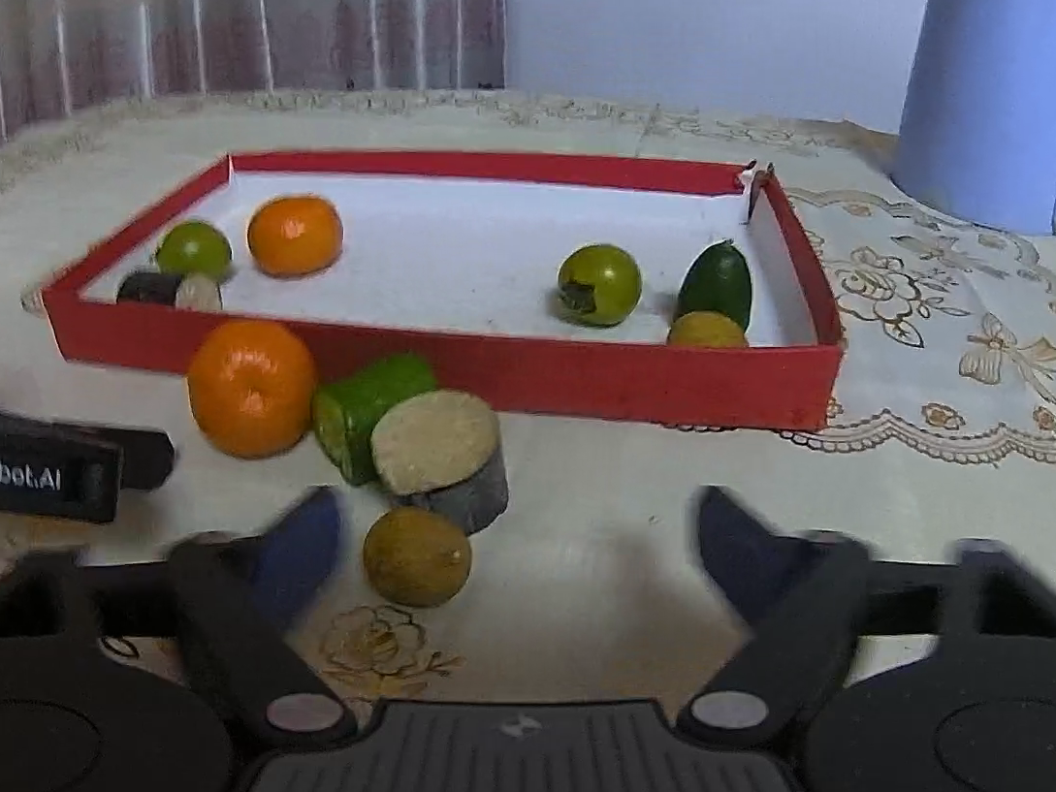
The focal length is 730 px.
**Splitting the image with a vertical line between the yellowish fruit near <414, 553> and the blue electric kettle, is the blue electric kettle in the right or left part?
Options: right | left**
right

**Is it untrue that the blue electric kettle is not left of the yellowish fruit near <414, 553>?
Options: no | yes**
no

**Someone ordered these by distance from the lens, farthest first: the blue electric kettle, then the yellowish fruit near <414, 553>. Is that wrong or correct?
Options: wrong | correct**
correct

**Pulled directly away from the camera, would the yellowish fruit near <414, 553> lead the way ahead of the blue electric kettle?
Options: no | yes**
no

